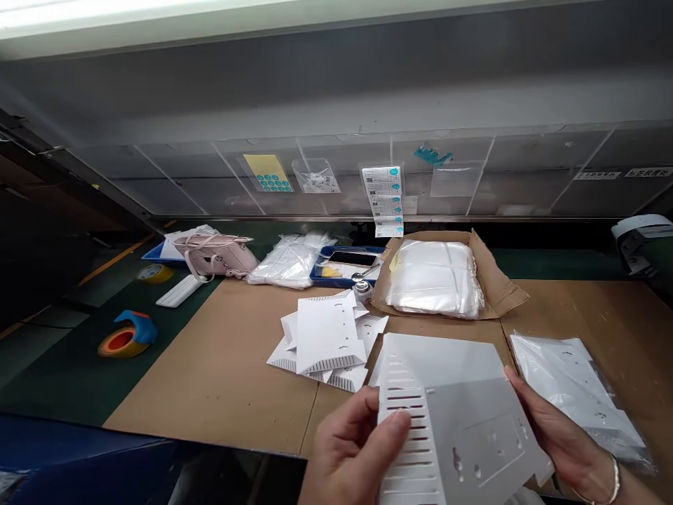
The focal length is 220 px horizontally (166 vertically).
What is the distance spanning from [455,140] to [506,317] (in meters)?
0.602

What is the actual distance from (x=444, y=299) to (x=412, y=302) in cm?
8.5

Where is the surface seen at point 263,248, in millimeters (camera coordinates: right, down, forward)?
(-300, -23, 1015)

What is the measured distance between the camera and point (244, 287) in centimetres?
83.9

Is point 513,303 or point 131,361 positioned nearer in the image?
point 513,303

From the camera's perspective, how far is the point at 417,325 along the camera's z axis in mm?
577

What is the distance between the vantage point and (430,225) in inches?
35.92

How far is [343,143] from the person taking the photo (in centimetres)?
52.2

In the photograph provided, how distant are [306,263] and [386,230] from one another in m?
0.302

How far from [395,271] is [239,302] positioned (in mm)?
513

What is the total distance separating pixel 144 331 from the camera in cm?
77.5

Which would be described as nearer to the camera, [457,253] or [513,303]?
[513,303]

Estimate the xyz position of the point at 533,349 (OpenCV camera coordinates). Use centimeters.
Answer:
(44.2, 29.3, 43.3)

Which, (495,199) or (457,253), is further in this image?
(457,253)

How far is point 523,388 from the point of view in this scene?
0.738ft

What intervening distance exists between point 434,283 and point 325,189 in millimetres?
464

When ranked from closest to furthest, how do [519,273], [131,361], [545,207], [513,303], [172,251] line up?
[513,303]
[545,207]
[519,273]
[131,361]
[172,251]

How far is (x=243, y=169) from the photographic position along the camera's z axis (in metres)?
0.667

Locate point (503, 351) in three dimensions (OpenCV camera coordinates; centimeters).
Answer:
(40.0, 32.0, 47.6)

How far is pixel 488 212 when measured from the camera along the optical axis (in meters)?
0.594

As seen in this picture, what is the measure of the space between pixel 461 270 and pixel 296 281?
0.512 m

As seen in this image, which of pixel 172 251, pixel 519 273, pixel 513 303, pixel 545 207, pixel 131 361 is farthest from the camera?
pixel 172 251

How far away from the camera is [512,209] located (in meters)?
0.561
